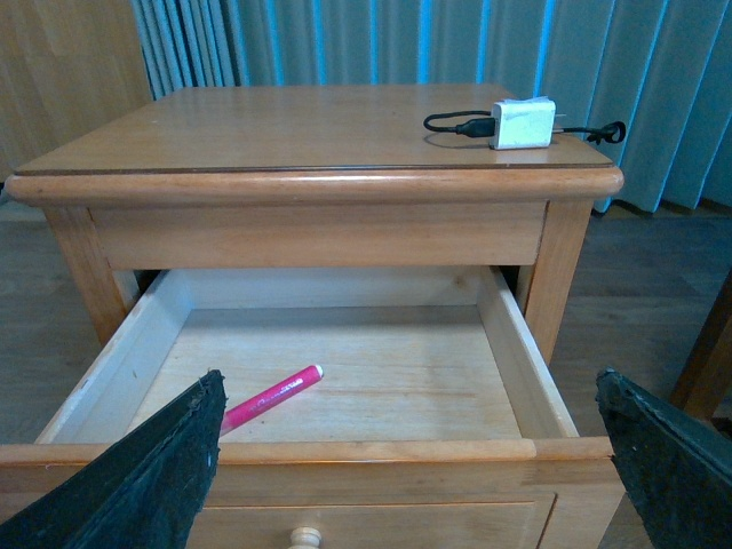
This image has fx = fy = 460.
Operator: Is the gap between the fingertips and the pink marker smaller than 800 mm? Yes or no?
Robot: yes
Operator: In the end effector frame, what up/down move lines me up with the drawer near x=436, y=429 in millimeters?
Robot: down 232 mm
Operator: Lateral offset direction of the drawer near x=436, y=429 relative to the TCP: left or right?
Robot: right
Operator: Do I correct left or right to get aligned with the white charger?
Robot: right
Operator: How far past the fingertips, in the pointing direction, is the white charger in millimeters?
Robot: 321 mm
